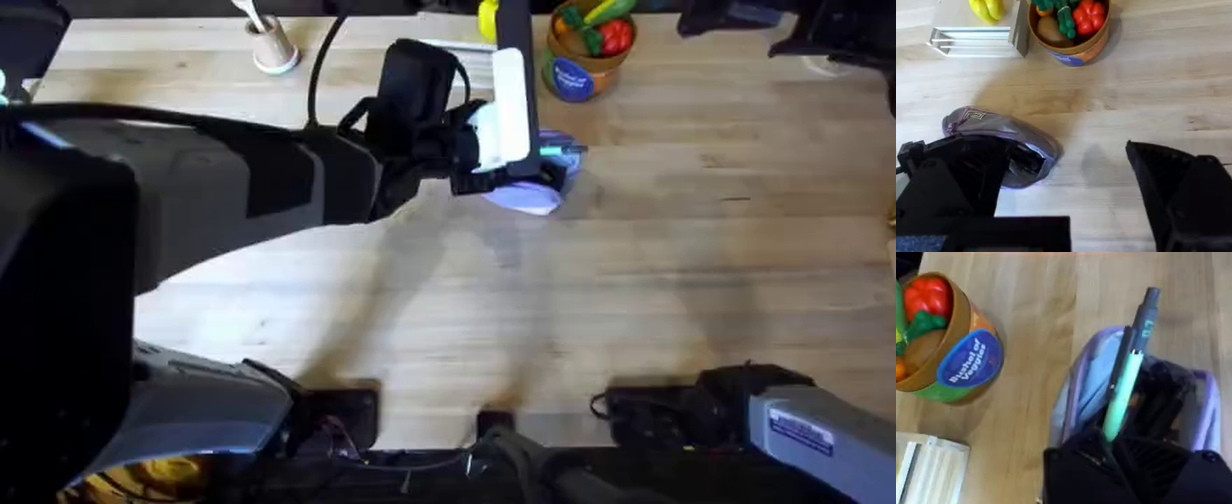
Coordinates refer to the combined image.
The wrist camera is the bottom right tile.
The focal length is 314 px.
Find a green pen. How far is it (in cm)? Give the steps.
Pixel: (1125, 382)
Edge pixels: (1118, 360), (1140, 367)
Size in the image = √((1140 - 1118)² + (367 - 360)²) = 23 px
Physical size ≈ 1.3 cm
Depth = focal length × physical size / size in the image = 314 × 1.3 / 23 = 17.7 cm
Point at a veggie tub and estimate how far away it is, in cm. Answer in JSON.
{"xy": [935, 347], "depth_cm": 31.6}
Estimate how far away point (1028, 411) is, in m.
0.353
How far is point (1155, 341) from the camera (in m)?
0.312
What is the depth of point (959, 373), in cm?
33.8
